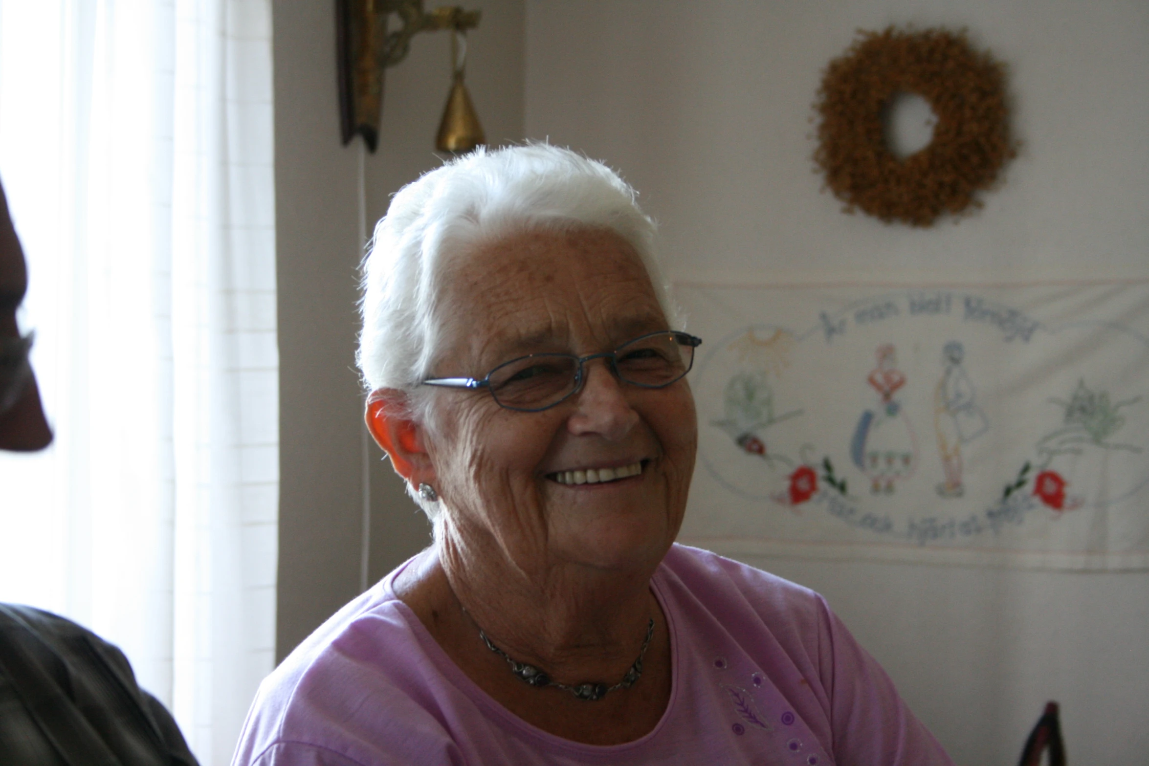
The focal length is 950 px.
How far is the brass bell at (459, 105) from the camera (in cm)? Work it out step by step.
Opposite edges: (463, 31), (442, 152)
Physical span ≈ 30.0 cm
Span in pixels = √((463 − 442)² + (152 − 31)²) = 123 px
Distance from the camera = focal length × physical span / span in pixels = 950 × 30.0 / 123 = 231.7 cm
